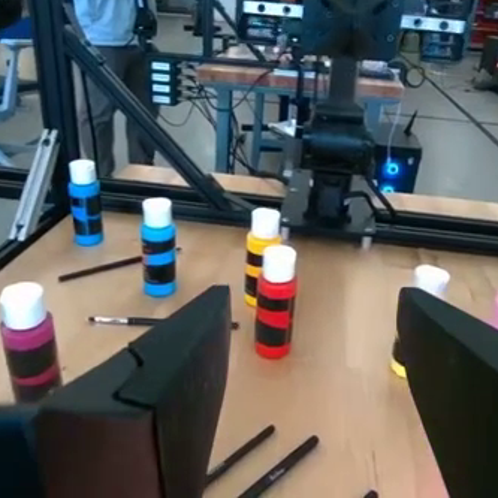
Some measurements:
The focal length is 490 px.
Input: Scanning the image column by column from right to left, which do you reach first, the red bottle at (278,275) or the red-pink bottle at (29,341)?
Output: The red bottle
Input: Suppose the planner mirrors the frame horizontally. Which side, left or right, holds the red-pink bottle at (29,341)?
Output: Right
